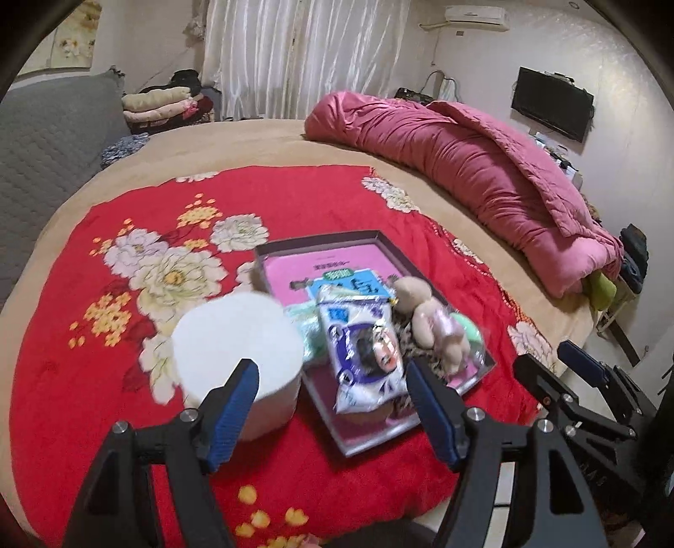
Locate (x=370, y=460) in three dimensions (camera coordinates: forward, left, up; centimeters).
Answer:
(21.3, -3.5, -16.2)

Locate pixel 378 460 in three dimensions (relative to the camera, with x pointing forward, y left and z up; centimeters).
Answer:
(21.4, -4.4, -16.2)

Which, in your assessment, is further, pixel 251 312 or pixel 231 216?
pixel 231 216

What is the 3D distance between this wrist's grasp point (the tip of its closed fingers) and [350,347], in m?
0.10

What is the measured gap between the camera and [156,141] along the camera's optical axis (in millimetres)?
979

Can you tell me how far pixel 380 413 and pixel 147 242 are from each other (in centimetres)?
49.0

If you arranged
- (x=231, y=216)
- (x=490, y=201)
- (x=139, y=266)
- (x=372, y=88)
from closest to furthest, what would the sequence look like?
(x=139, y=266)
(x=231, y=216)
(x=490, y=201)
(x=372, y=88)

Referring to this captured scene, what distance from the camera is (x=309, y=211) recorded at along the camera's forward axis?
53.3cm

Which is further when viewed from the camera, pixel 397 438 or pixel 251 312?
pixel 397 438

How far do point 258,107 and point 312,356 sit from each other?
2874 millimetres

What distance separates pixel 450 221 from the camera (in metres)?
0.63

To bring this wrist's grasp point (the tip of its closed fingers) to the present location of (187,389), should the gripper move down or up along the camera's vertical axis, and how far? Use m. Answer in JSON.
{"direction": "down", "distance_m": 0.024}

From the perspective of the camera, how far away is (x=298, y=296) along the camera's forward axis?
1.148 feet

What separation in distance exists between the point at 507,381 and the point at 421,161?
32.44 inches

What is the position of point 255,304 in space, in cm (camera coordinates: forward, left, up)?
(18.7, 5.9, -0.7)

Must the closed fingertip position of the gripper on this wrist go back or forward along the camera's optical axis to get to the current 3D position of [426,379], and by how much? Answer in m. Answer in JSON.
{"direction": "back", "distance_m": 0.033}

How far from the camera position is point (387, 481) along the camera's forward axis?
199 millimetres

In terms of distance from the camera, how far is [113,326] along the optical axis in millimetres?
262

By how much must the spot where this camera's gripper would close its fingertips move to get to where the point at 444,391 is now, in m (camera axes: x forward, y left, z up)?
(-0.042, -0.043, -0.003)

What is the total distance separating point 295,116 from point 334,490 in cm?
306.9

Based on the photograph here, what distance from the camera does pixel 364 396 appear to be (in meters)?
0.21

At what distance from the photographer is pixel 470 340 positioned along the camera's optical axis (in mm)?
268

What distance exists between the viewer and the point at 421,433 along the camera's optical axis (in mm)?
234

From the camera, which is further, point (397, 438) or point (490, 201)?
point (490, 201)

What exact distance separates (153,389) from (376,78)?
3.51 meters

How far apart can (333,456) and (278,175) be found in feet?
2.12

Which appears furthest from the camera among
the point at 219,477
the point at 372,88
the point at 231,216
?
the point at 372,88
